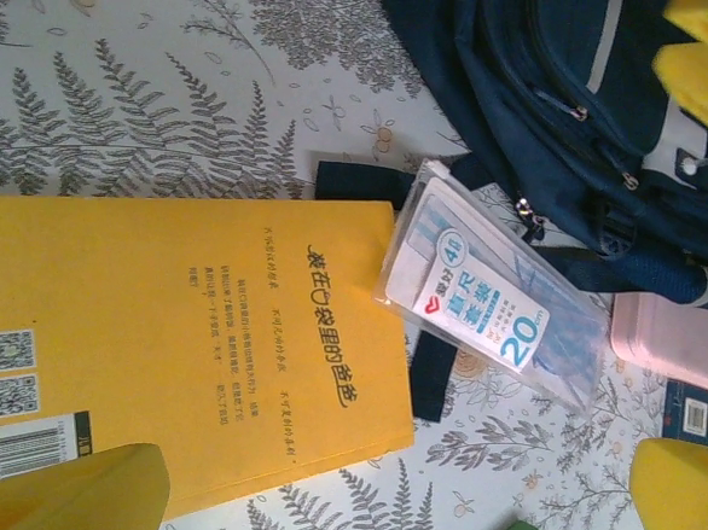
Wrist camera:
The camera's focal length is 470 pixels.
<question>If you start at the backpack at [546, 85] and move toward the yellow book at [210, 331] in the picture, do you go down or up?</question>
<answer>down</answer>
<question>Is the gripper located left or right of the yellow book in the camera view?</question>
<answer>right</answer>
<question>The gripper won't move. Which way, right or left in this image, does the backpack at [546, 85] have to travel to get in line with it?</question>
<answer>left</answer>
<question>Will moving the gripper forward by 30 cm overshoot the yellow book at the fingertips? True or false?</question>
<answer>true</answer>
